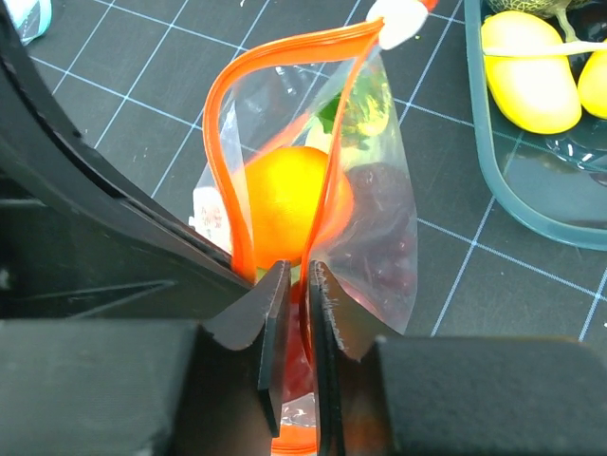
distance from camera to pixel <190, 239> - 12.7 cm
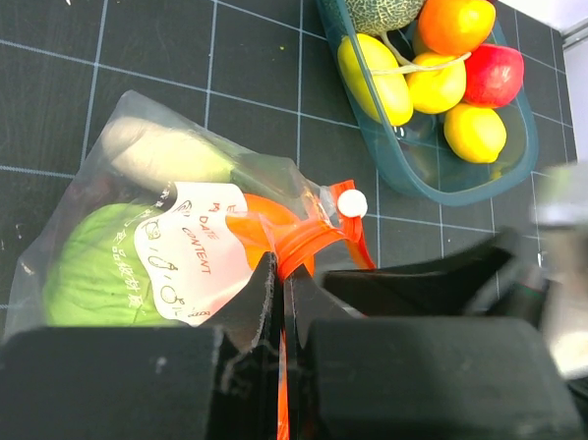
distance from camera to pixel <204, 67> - 39.5 cm
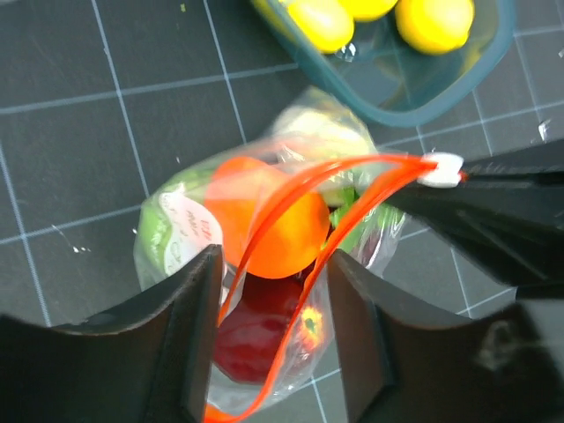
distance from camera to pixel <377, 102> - 40.4 cm
